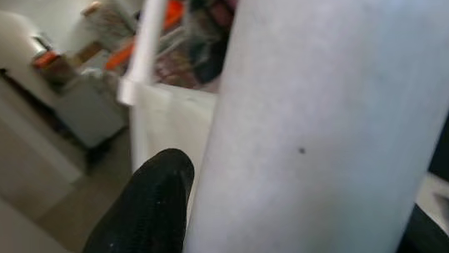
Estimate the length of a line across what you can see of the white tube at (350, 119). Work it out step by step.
Actual size ~ 3.9 cm
Edges: (221, 90), (435, 139)
Apparent size = sqrt((435 - 221)**2 + (139 - 90)**2) = 220 px
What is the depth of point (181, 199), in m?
0.074
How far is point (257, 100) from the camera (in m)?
0.057
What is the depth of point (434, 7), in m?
0.053
